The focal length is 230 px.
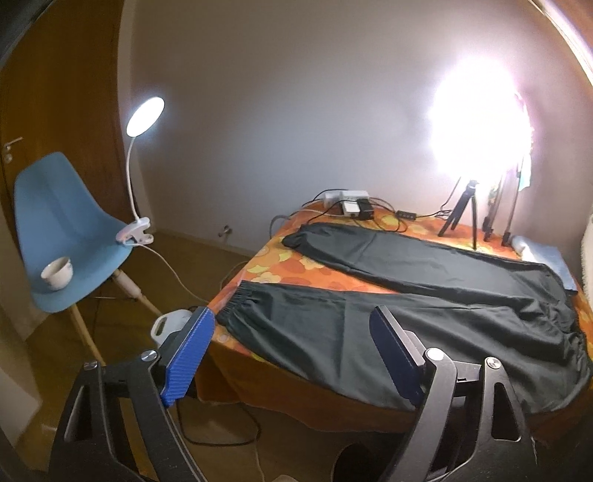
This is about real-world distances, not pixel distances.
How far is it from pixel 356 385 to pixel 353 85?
0.745 metres

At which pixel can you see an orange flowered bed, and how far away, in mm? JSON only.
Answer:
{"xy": [297, 267], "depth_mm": 493}

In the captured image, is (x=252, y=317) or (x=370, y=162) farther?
(x=370, y=162)

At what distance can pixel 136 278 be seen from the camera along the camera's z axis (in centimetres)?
102.6

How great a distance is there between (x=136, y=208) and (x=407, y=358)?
170.8cm

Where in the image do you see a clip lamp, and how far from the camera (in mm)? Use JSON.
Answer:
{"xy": [145, 116], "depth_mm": 327}

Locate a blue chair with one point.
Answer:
(63, 230)

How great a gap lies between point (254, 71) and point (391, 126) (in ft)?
1.710

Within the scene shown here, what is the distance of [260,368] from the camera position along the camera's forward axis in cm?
31.0

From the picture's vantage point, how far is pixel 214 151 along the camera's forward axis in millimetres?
909

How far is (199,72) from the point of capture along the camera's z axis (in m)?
0.712

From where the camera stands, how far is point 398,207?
69.5 centimetres

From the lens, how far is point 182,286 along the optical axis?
0.971 metres

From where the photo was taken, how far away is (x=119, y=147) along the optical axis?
1072mm

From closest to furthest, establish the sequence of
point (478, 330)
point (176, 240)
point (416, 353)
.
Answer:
point (416, 353) → point (478, 330) → point (176, 240)

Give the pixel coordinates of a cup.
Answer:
[58,273]

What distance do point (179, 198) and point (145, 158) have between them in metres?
0.411

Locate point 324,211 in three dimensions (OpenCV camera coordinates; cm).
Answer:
(10.4, -11.0, 72.7)

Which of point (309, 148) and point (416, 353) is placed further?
point (309, 148)

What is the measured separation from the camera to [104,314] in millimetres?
794

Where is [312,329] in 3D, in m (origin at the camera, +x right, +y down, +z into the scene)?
(0.032, 0.133, 0.340)
